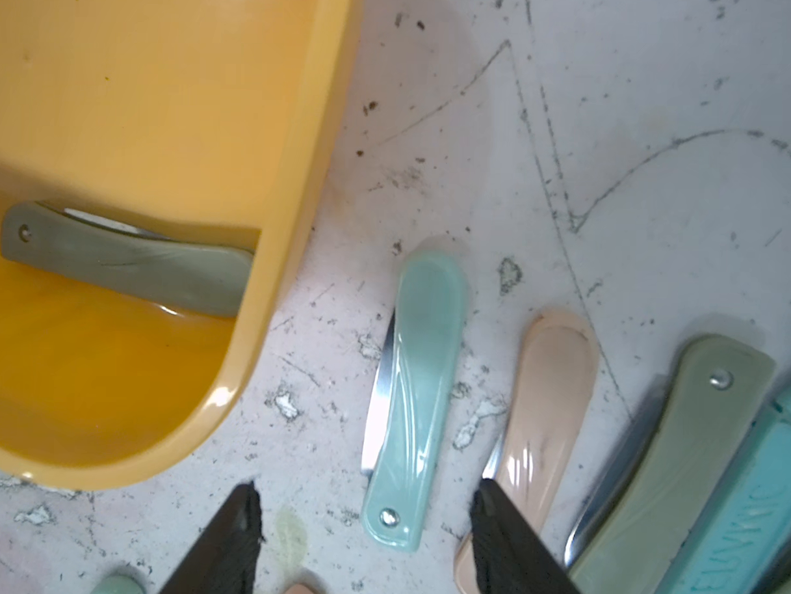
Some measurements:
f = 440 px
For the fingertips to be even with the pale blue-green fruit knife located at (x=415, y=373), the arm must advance 1.9 inches.
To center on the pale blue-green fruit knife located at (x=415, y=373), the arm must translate right.
